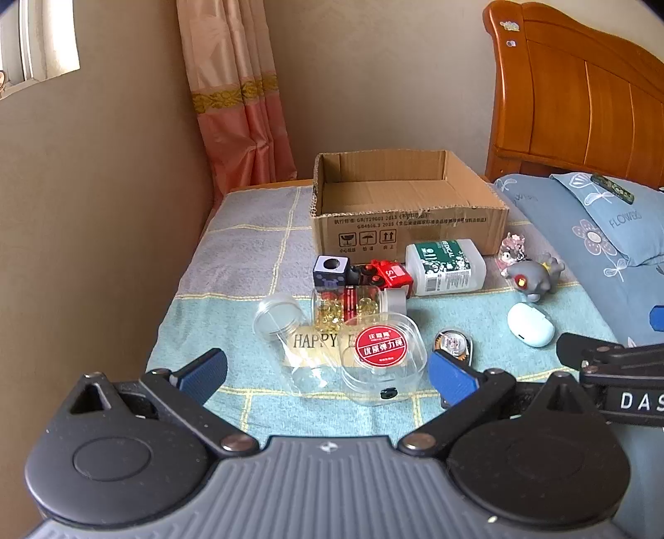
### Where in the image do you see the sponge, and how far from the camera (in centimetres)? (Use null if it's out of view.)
null

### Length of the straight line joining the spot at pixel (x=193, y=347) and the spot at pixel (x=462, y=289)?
Approx. 31.2 cm.

